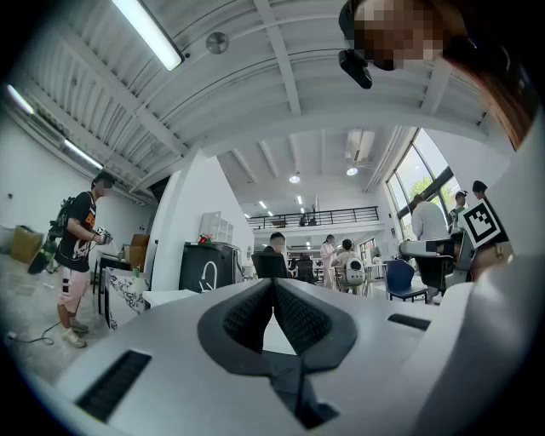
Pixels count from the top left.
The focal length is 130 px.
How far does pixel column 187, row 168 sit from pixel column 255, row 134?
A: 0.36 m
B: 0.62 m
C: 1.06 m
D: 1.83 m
C: 1.06 m
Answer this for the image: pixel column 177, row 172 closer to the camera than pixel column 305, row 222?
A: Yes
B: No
A: Yes
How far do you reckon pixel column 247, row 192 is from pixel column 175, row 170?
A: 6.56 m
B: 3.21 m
A: 6.56 m
